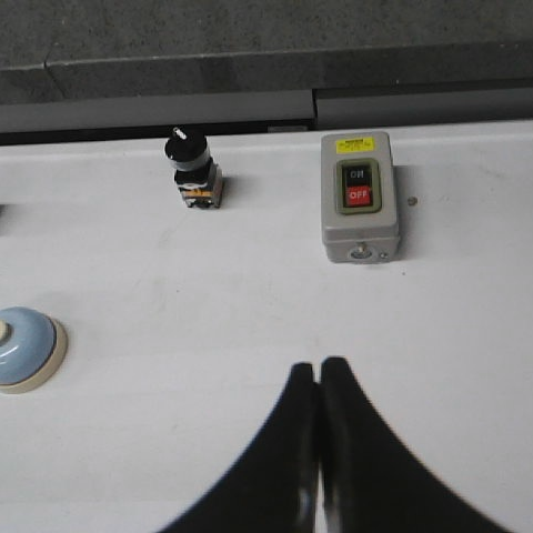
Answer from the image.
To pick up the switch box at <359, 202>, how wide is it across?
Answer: 5.7 centimetres
